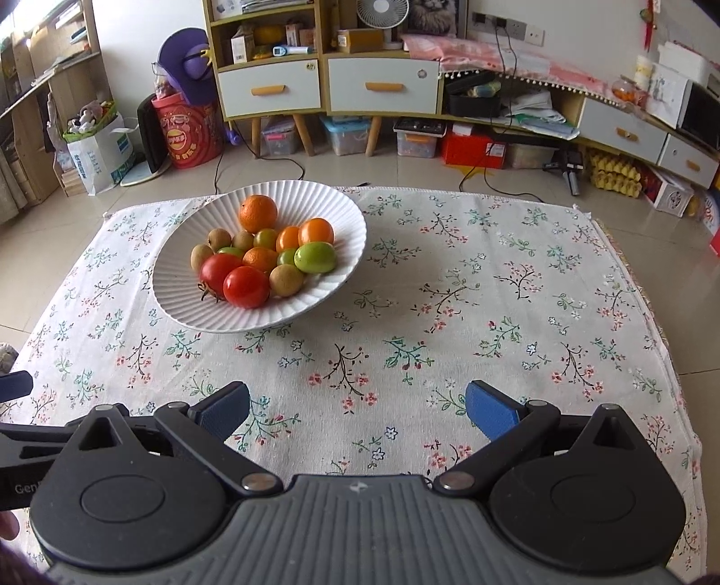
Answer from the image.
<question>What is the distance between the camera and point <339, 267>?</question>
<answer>0.273 metres</answer>
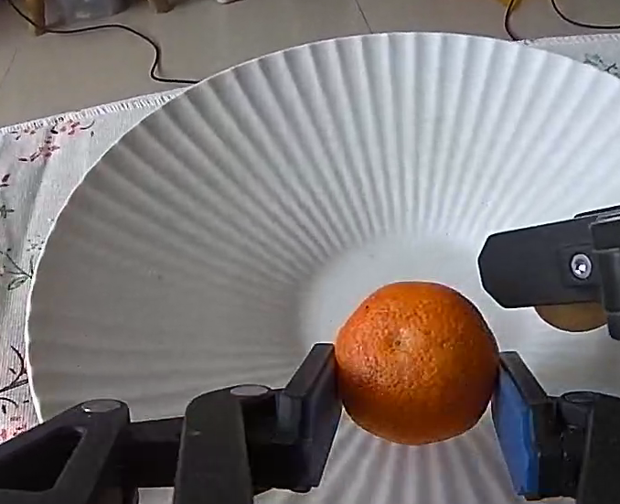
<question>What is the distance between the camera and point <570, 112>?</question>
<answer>0.220 metres</answer>
